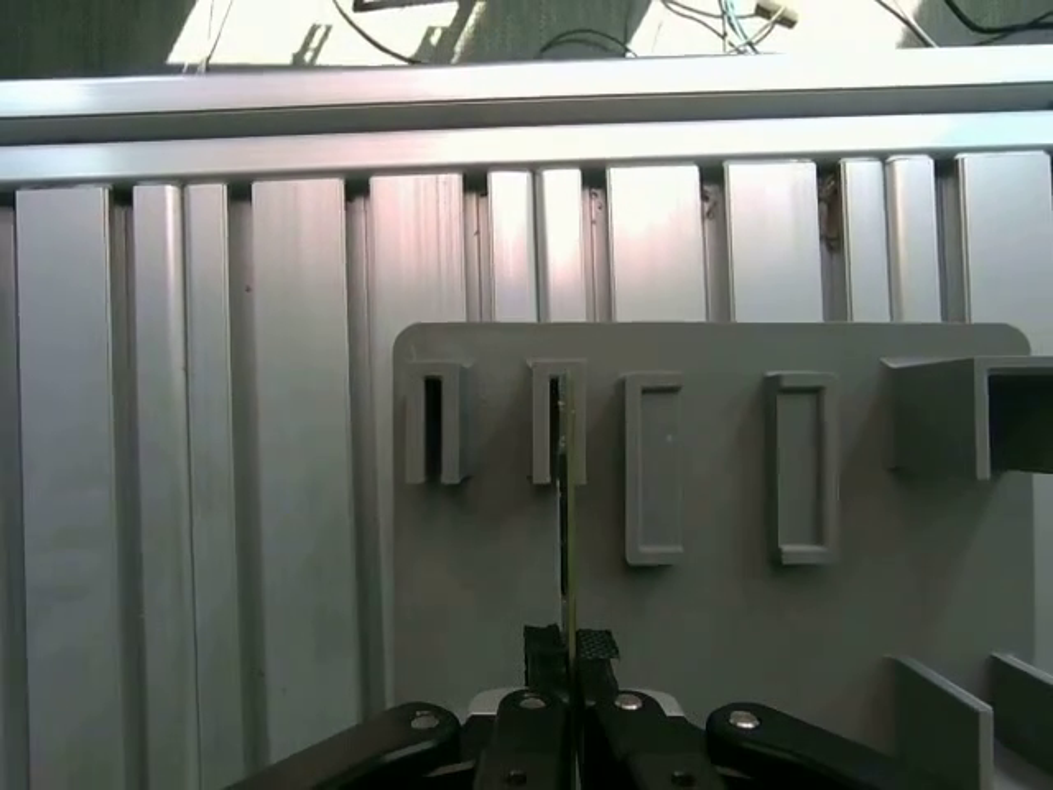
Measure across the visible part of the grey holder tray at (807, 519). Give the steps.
True size ≈ 20.5 cm
Edges: (394, 556), (1032, 556)
Size in the image = 1032 - 394 = 638 px
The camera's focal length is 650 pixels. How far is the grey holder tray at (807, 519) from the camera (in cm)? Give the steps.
Depth = focal length * true size / size in the image = 650 * 20.5 / 638 = 20.9 cm
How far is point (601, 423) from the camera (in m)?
0.204
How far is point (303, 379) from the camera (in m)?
0.217
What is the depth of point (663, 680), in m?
0.206
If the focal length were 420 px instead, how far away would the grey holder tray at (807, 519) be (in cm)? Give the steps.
Depth = focal length * true size / size in the image = 420 * 20.5 / 638 = 13.5 cm
